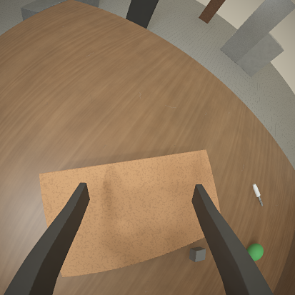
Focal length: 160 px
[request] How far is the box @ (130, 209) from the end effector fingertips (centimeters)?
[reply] 5.1
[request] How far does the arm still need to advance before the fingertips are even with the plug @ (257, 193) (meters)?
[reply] 0.124
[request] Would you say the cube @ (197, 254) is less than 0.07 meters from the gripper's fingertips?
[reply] No.
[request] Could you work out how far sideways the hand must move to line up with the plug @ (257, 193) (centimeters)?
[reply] right: 25.9
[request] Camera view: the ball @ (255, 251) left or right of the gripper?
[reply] right
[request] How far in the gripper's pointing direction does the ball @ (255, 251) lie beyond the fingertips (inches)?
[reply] 0.8
